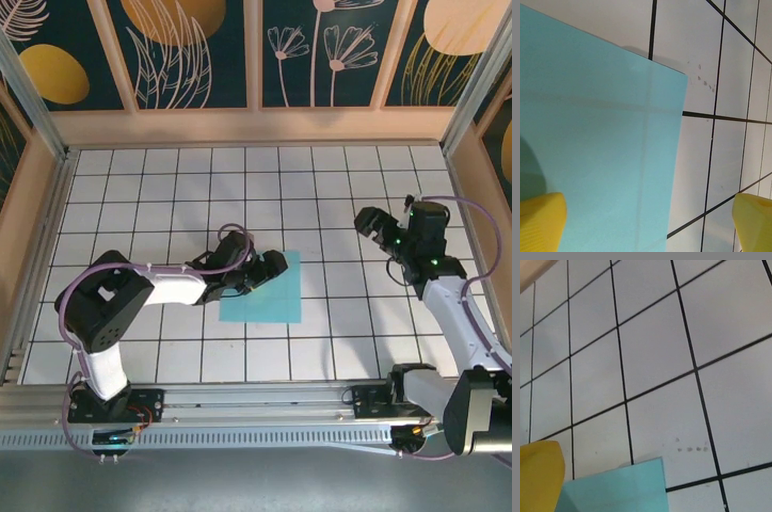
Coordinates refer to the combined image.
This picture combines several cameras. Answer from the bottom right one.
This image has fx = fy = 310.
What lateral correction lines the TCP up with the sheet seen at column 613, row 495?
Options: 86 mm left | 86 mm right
86 mm left
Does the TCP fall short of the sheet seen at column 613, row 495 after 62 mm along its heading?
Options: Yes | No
Yes
